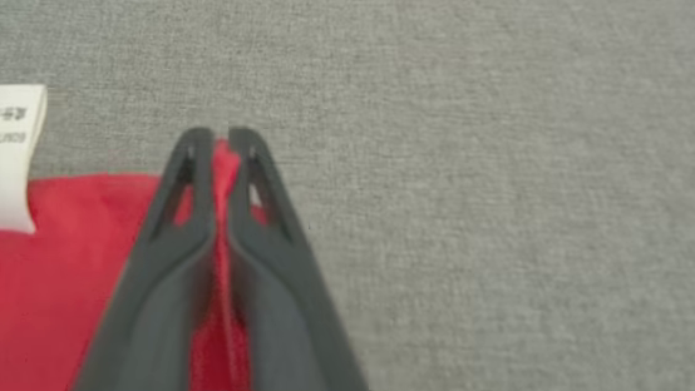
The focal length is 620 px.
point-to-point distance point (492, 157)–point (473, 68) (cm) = 3.3
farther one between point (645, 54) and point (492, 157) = point (645, 54)
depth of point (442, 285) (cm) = 16.7
